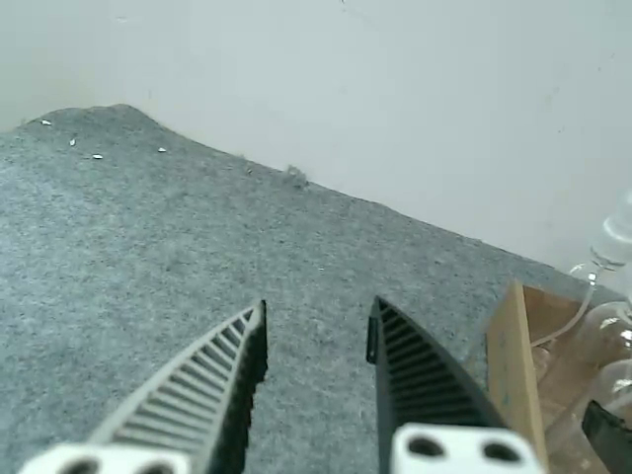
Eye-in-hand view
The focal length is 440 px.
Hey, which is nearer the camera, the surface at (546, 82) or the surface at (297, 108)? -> The surface at (546, 82)
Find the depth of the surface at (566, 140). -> 414 millimetres
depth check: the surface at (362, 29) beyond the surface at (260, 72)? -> No
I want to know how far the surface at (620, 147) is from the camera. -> 401 millimetres
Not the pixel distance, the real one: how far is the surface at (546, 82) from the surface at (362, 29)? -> 173 millimetres
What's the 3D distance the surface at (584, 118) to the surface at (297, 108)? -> 283 millimetres
